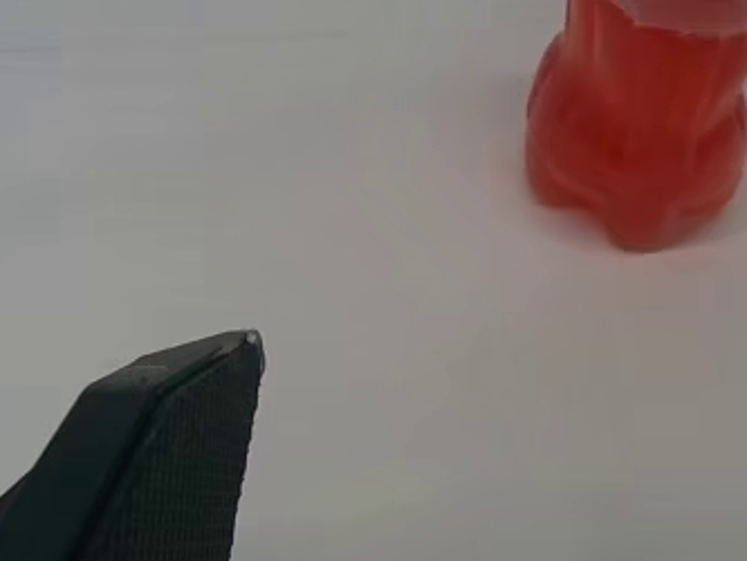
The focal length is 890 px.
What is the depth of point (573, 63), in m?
0.223
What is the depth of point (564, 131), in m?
0.233
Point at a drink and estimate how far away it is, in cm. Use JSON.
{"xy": [638, 126], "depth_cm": 22.0}
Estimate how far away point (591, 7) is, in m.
0.207
